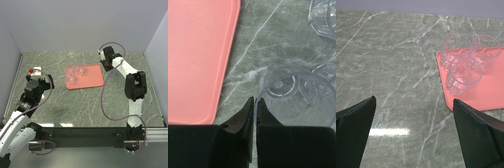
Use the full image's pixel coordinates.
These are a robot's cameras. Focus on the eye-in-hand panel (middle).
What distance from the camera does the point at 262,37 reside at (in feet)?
0.620

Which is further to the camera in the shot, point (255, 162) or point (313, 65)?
point (313, 65)

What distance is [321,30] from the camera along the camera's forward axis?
19.4cm

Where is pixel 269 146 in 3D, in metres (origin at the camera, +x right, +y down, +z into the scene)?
(0.004, 0.014, 0.031)

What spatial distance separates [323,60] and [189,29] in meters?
0.198

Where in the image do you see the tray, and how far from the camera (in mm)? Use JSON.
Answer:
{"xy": [181, 52], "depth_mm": 182}

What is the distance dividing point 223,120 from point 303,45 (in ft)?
0.574

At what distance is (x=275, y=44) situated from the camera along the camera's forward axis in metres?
0.195

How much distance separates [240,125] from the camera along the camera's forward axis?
75 mm

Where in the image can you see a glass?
(286, 91)

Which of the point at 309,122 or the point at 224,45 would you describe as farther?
the point at 309,122

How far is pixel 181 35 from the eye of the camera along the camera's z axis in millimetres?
174

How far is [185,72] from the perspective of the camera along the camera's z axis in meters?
0.192

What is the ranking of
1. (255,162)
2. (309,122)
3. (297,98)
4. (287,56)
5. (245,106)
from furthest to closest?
(309,122)
(297,98)
(287,56)
(245,106)
(255,162)

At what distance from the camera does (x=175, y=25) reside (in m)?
0.169

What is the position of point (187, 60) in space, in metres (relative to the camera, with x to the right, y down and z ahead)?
(-0.084, -0.031, 0.186)

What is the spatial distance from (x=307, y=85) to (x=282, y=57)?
65mm

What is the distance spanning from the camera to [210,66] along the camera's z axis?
0.192 meters

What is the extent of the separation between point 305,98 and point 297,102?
0.015 metres
